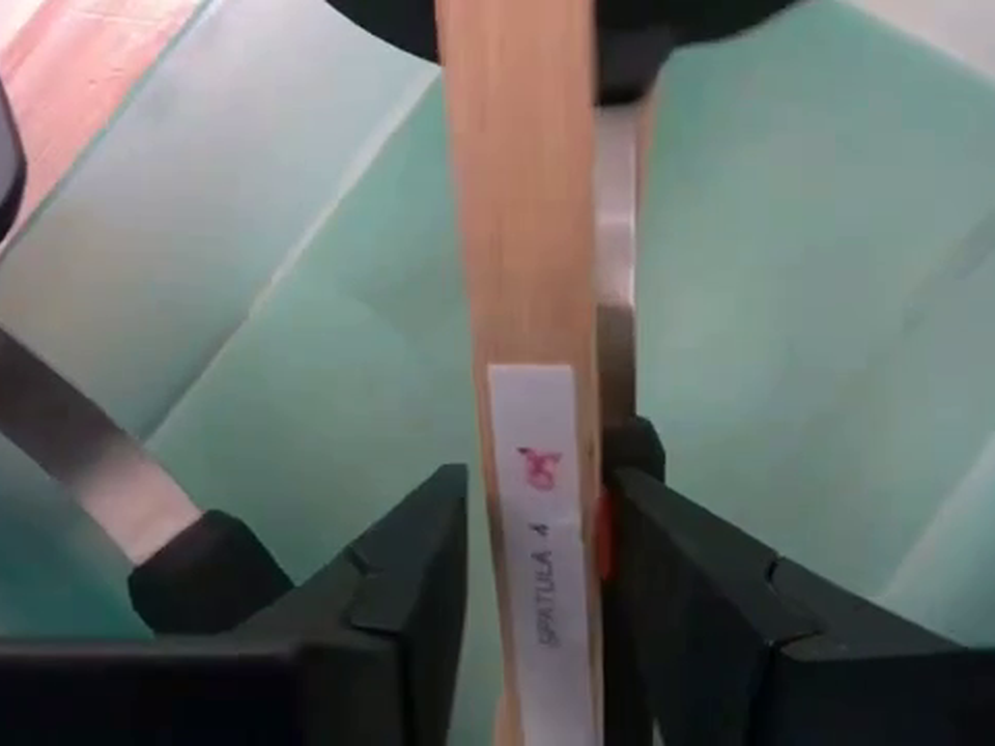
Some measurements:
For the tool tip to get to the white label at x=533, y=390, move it 2 millimetres left, 24 millimetres up and 14 millimetres back.
